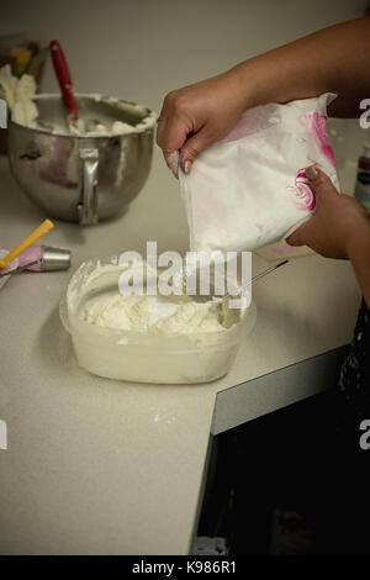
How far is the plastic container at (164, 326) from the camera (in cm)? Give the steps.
Edge pixels: (60, 305), (236, 354)
True size: about 21.0 cm
Apparent size = sqrt((236 - 60)^2 + (354 - 305)^2) = 183 px
Focal length: about 560 px
Distance = focal length * true size / apparent size = 560 * 21.0 / 183 = 64.3 cm
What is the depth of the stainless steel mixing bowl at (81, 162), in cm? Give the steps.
Edge pixels: (7, 153), (153, 153)
True size: about 24.4 cm
Apparent size = 153 - 7 = 146 px
Distance = focal length * true size / apparent size = 560 * 24.4 / 146 = 93.6 cm
